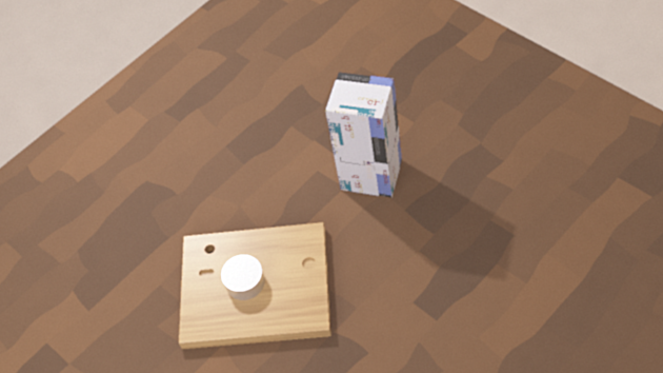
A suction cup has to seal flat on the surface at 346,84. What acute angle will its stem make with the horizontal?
Approximately 90 deg.
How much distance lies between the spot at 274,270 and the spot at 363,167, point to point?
Approximately 14.9 cm.
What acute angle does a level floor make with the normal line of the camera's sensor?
Approximately 55 deg.
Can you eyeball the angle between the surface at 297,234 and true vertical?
Approximately 90 deg.
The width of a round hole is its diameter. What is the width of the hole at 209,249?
Approximately 1.2 cm.
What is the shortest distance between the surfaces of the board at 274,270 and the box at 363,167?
Approximately 5.5 cm.
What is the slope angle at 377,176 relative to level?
Approximately 90 deg.
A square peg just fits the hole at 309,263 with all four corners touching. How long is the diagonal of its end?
Approximately 1.5 cm.
